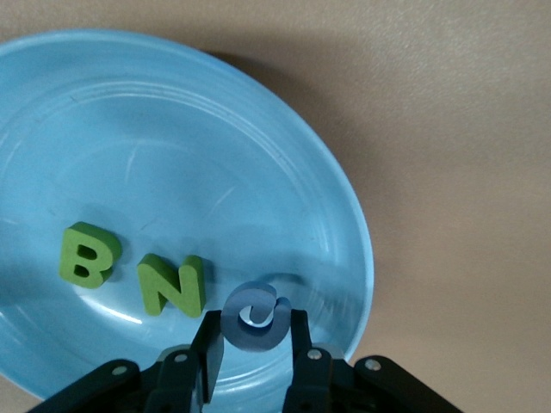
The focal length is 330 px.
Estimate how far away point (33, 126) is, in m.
0.138
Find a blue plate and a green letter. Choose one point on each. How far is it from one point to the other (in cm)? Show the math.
Blue plate: pixel (136, 137), depth ~ 13.9 cm
Green letter: pixel (90, 249), depth ~ 15.7 cm
Offset across the image ~ 5.8 cm
Depth offset = 15.7 - 13.9 = 1.8 cm
Straight-line distance = sqrt(offset across the image**2 + depth offset**2) = sqrt(5.8**2 + 1.8**2) = 6.1 cm
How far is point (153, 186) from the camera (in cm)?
14.7
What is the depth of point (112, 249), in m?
0.154
